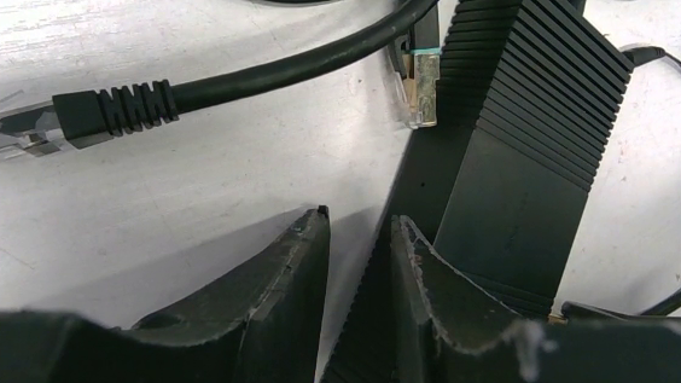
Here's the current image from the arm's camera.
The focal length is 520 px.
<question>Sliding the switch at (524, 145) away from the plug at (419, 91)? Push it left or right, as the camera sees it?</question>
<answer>right</answer>
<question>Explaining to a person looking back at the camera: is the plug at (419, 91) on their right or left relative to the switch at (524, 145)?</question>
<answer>right</answer>
